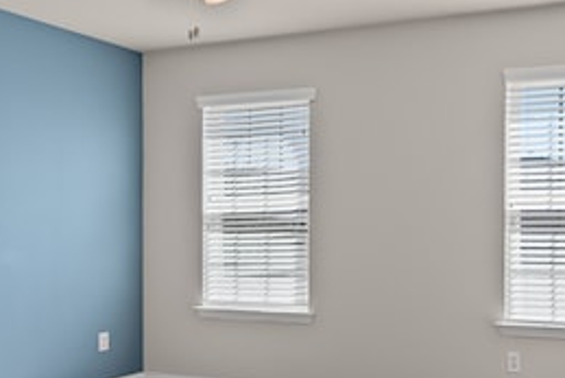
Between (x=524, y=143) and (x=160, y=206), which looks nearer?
(x=524, y=143)

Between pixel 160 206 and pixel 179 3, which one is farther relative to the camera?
pixel 160 206

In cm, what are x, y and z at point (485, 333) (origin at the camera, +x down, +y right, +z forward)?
(91, 127, 463)

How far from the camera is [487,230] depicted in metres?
4.64

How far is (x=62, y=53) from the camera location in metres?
5.61

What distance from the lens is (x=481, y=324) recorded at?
15.3ft

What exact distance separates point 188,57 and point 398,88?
180 centimetres

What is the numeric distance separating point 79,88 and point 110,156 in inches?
21.6

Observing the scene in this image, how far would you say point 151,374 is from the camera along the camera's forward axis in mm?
6130

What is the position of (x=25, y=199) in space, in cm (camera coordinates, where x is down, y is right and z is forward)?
(7, -163, 537)

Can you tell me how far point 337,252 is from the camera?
17.2ft

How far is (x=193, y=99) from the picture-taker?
600 centimetres

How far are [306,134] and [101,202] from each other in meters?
1.61

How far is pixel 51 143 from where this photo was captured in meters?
5.54

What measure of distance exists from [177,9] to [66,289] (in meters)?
2.09

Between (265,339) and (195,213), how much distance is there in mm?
1120

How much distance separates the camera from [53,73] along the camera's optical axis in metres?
5.55

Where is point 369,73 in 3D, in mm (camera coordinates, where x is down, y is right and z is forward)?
(-783, 599, 5133)

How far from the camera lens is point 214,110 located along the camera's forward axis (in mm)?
5896

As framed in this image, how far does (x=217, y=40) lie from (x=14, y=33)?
4.28 feet
